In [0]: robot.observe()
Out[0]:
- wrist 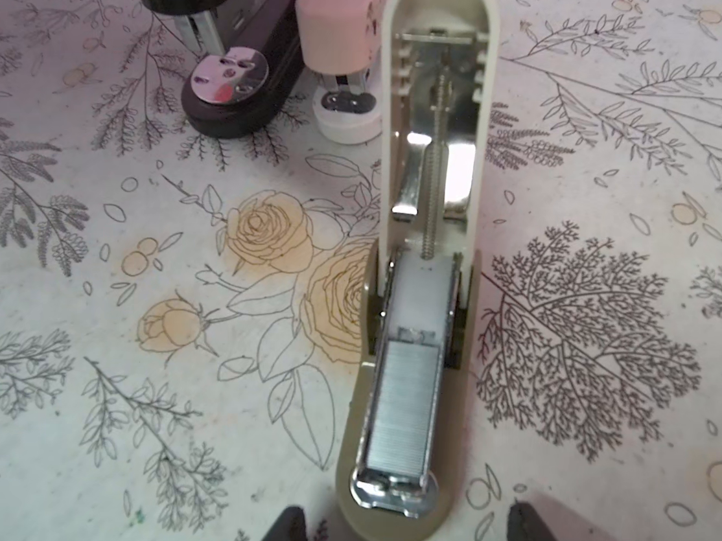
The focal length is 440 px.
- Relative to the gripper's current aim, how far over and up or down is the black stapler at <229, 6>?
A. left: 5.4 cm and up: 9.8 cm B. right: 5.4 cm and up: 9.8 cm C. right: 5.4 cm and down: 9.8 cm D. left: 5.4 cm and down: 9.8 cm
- A
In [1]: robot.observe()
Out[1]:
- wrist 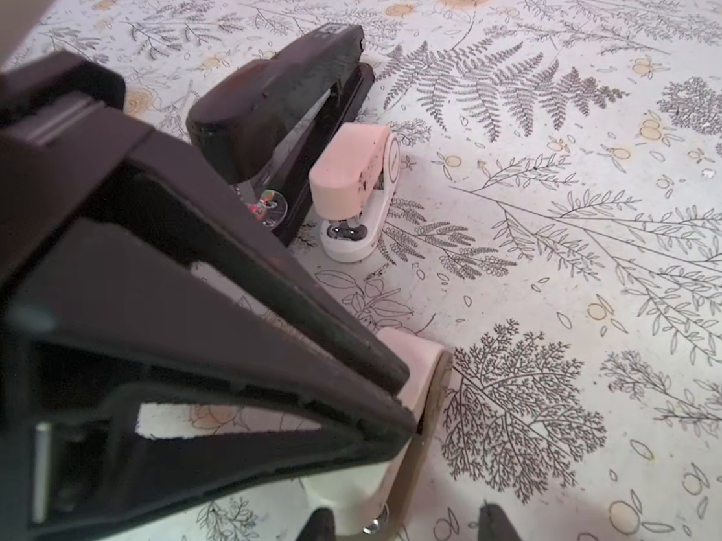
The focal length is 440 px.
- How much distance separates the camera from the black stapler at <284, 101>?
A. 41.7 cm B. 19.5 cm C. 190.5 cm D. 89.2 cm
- B
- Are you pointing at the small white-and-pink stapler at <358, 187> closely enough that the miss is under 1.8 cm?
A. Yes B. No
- B
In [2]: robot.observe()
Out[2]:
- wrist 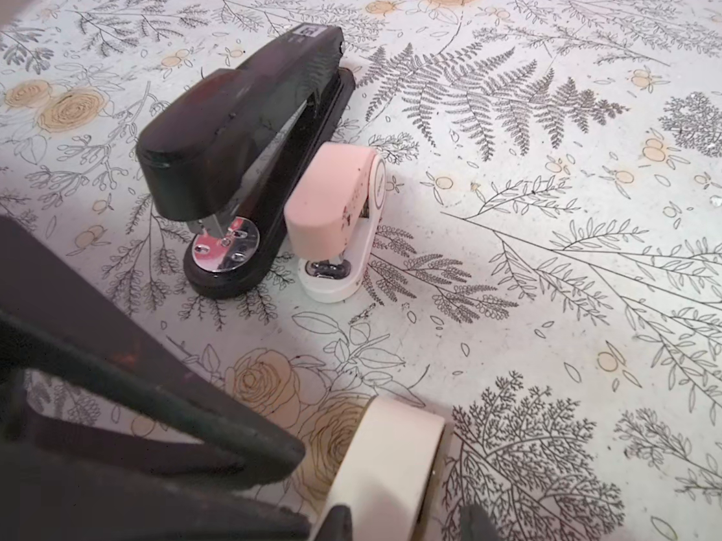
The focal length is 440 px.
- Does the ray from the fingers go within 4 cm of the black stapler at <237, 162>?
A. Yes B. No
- B
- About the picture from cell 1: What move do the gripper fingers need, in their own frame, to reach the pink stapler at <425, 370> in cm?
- right: 0.8 cm, up: 0.1 cm and forward: 5.2 cm
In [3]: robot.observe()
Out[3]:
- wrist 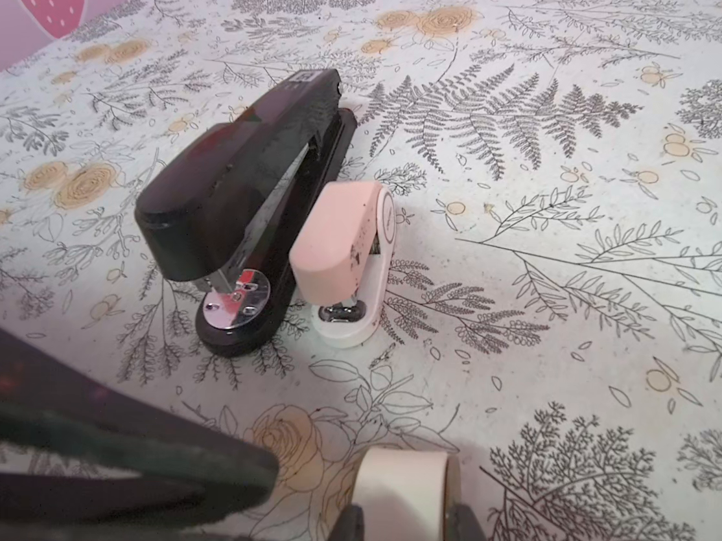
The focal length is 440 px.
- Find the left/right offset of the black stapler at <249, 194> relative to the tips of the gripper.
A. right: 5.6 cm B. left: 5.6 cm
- B
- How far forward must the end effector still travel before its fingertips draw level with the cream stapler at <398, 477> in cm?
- 1.5 cm
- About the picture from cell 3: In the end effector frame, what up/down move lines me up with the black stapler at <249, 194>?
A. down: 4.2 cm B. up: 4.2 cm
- B
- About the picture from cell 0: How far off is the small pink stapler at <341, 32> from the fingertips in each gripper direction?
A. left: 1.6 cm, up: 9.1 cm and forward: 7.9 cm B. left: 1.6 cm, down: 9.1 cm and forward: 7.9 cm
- A
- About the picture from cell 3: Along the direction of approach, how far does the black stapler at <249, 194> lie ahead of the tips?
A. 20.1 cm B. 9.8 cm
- B
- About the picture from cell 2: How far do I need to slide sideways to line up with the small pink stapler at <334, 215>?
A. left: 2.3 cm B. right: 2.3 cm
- A
